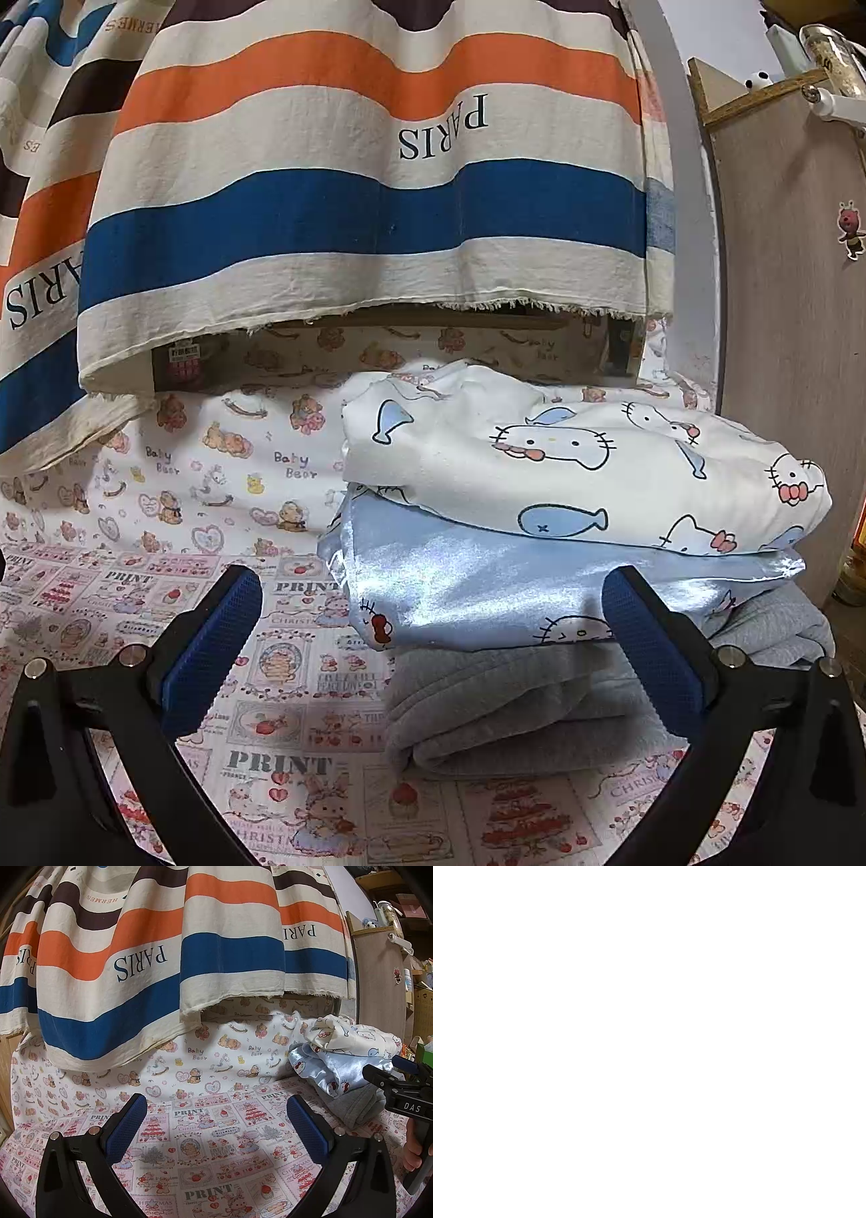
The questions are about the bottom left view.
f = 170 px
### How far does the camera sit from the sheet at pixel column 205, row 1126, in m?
approx. 0.25 m

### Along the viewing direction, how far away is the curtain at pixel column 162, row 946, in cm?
approx. 26 cm

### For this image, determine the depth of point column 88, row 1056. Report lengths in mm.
approx. 201 mm

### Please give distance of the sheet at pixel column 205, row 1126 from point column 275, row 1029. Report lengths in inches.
approx. 10 in

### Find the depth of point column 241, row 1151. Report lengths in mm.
approx. 190 mm

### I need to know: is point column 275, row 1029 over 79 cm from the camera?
no

